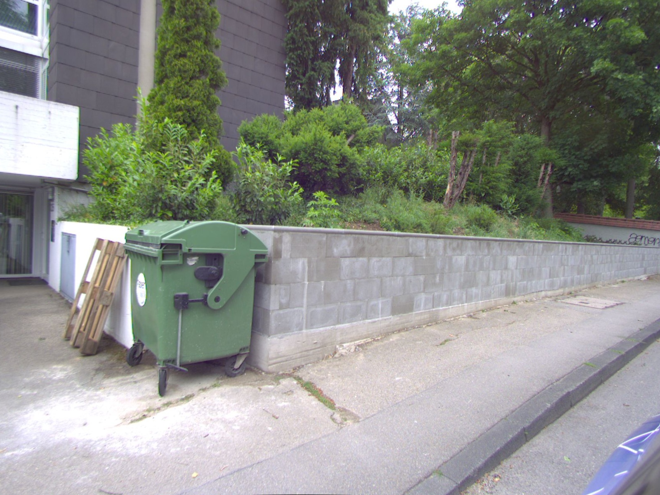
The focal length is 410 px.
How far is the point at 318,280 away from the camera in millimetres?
4445

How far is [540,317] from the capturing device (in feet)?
22.8

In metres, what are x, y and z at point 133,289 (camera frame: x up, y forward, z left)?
(-0.42, 4.10, 2.03)

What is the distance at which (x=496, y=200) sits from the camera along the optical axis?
13214 mm

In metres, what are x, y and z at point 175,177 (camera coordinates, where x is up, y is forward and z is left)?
(0.85, 5.05, 1.95)

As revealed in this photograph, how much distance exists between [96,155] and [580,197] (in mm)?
24355

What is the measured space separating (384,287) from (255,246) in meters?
2.10

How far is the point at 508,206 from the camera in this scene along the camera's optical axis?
1409cm

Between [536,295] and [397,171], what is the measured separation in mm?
5002

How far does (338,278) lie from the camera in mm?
4675

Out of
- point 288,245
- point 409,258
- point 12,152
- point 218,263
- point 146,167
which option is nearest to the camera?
point 218,263

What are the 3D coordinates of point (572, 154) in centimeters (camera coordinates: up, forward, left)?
(389, 1853, -1054)

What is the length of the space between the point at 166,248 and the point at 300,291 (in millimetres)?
1511

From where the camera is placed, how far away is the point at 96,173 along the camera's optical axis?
6498 mm

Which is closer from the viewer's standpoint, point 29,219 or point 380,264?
point 380,264

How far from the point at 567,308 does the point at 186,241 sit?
23.7 feet

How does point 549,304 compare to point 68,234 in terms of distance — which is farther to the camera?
point 549,304

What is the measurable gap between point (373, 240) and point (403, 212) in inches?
145

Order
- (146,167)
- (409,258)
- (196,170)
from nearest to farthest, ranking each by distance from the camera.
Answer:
1. (146,167)
2. (196,170)
3. (409,258)

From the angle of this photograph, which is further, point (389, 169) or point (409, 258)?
point (389, 169)

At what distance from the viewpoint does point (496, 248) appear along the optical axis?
293 inches

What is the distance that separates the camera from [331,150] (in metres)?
6.83

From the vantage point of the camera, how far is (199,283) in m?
3.48
